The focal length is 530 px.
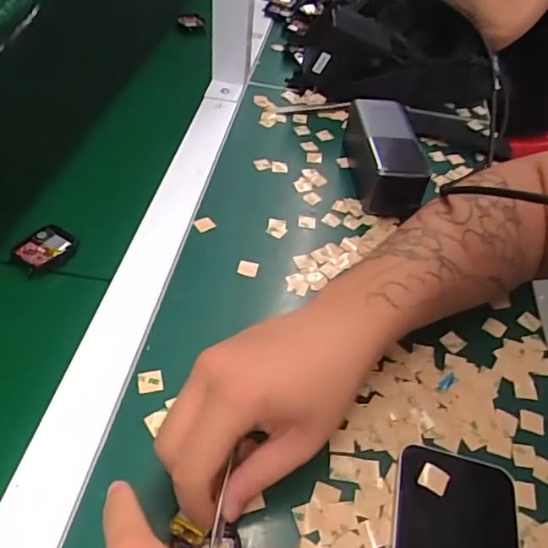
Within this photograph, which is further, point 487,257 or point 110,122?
point 110,122

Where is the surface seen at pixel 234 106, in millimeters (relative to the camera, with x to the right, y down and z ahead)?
(-46, -196, 616)

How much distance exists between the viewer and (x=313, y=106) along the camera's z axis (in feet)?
2.055

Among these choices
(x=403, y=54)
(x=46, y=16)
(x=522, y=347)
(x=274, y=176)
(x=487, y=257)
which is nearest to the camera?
(x=487, y=257)

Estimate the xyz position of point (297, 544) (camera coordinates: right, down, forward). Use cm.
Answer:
(1.3, 14.8, 29.0)

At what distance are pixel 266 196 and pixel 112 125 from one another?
1.225 ft

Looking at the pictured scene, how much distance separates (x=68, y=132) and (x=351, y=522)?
682mm

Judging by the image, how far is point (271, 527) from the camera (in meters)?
0.294

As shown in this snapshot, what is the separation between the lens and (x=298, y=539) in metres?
0.292

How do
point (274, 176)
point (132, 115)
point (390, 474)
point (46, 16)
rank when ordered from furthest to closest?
1. point (46, 16)
2. point (132, 115)
3. point (274, 176)
4. point (390, 474)

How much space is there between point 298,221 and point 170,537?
29.2cm

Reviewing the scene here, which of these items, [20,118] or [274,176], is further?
[20,118]

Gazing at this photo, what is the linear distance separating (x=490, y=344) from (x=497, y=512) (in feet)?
0.391

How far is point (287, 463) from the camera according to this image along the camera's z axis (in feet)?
0.918

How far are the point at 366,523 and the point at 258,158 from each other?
1.183 ft

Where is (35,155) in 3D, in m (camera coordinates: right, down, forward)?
(-0.359, -0.179, 0.795)

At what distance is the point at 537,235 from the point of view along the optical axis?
396 millimetres

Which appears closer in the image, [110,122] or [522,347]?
[522,347]

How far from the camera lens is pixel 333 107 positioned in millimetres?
619

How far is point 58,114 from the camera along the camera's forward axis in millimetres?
755

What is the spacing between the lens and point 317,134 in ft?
1.931

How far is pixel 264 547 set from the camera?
28.6 cm

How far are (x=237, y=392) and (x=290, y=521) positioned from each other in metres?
0.095
